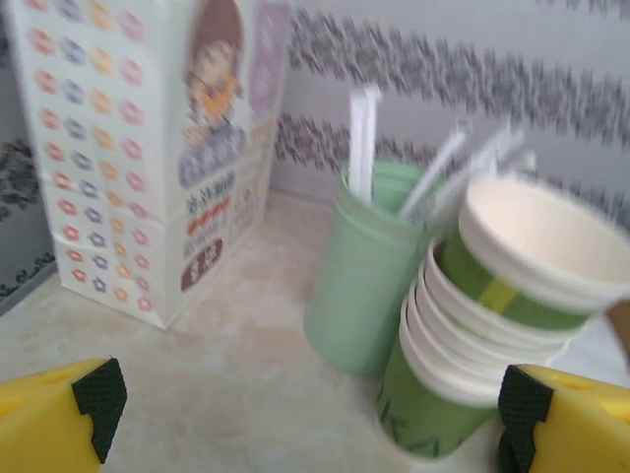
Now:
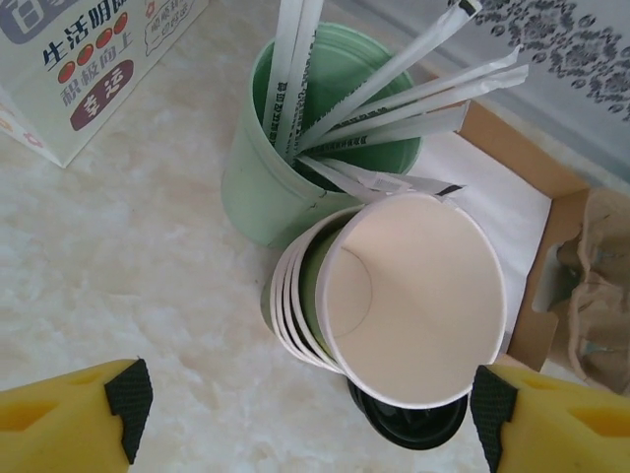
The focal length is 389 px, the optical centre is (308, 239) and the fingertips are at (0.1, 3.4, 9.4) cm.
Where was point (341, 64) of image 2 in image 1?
[387, 195]
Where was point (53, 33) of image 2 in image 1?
[196, 188]
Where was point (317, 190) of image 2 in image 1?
[418, 229]
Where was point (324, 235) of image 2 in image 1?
[439, 250]
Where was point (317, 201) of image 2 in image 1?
[418, 243]
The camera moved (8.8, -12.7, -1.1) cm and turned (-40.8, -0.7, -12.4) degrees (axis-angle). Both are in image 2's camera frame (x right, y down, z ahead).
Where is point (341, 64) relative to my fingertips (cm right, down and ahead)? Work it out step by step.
In image 1: (387, 195)
Lens distortion: small
Without the rotation = (387, 195) rotated by (40.8, 0.7, 12.4) degrees = (478, -146)
Disparity in y = -146 - 64 = -210 px
Pixels from centre = -146 - 239 = -385 px
Depth = (focal length * move down - pixels from centre * move ahead) / disparity = (389 * (-12.7) - (-385) * (-1.1)) / (-210) = (-4940.3 - 423.5) / (-210) = -5363.8 / (-210) = 25.5 cm
Right of the camera = (x - centre x) * depth / focal length = (341 - 308) * 25.5 / 389 = 2.2 cm
Down from the camera = (y - centre y) * depth / focal length = (64 - 239) * 25.5 / 389 = -11.5 cm
From the fingertips = (right, down, depth) - fingertips = (2.2, -11.5, 25.5) - (0.1, 3.4, 9.4) = (2.1, -14.9, 16.1) cm
Would the fingertips close on that exact spot? no
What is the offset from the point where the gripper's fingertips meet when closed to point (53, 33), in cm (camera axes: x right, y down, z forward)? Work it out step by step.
In image 1: (196, 188)
Lens distortion: small
Without the rotation = (196, 188) rotated by (40.8, 0.7, 12.4) degrees = (206, -237)
Disparity in y = -237 - 33 = -270 px
Pixels from centre = -237 - 239 = -476 px
Depth = (focal length * move down - pixels from centre * move ahead) / disparity = (389 * (-12.7) - (-476) * (-1.1)) / (-270) = (-4940.3 - 523.6) / (-270) = -5463.9 / (-270) = 20.2 cm
Right of the camera: about -13.4 cm
Down from the camera: about -10.9 cm
From the fingertips = (right, down, depth) - fingertips = (-13.4, -10.9, 20.2) - (0.1, 3.4, 9.4) = (-13.5, -14.3, 10.8) cm
Would the fingertips close on that exact spot? no
